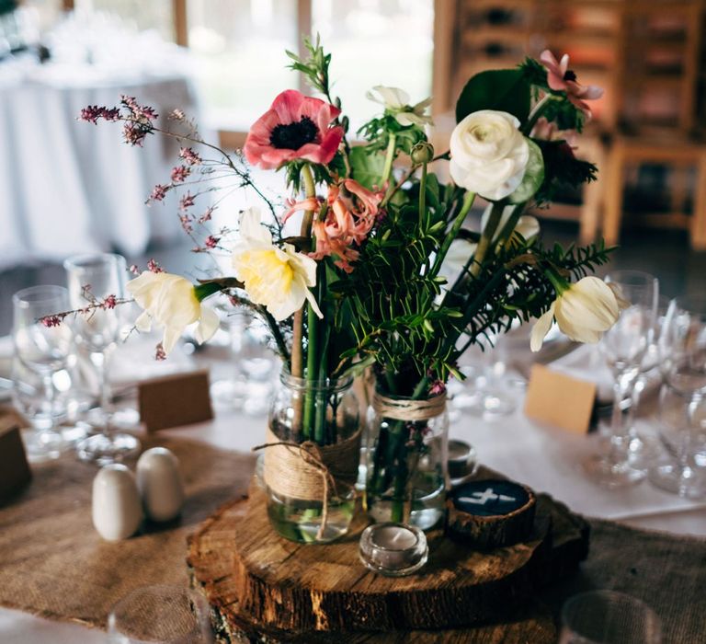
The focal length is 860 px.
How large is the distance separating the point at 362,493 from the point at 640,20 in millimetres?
4864

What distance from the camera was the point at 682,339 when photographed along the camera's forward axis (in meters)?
1.25

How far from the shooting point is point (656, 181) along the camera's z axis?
520 centimetres

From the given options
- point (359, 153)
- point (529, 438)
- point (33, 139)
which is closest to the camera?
point (359, 153)

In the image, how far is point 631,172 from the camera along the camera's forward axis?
5.30 metres

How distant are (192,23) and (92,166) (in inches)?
127

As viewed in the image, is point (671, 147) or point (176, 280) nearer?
point (176, 280)

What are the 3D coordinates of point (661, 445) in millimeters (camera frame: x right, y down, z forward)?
(479, 192, 1344)

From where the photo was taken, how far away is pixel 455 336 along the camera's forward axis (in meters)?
0.88

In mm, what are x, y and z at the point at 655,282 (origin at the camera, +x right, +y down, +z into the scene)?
(433, -56, 1235)

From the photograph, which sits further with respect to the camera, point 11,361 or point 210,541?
point 11,361

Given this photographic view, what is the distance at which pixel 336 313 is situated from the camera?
87cm

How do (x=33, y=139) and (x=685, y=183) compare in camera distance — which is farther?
(x=685, y=183)

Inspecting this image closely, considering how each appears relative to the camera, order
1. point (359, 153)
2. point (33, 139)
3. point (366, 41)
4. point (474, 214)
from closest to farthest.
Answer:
point (359, 153)
point (33, 139)
point (474, 214)
point (366, 41)

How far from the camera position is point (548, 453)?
1319 mm

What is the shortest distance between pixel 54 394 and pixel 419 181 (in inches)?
29.9

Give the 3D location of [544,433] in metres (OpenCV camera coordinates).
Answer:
(0.30, 0.18, 1.37)

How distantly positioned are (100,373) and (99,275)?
0.51 ft

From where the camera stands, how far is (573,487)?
48.6 inches

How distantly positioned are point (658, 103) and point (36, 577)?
507 centimetres

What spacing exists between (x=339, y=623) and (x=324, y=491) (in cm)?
13

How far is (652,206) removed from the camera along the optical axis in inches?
203

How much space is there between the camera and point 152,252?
14.6 feet
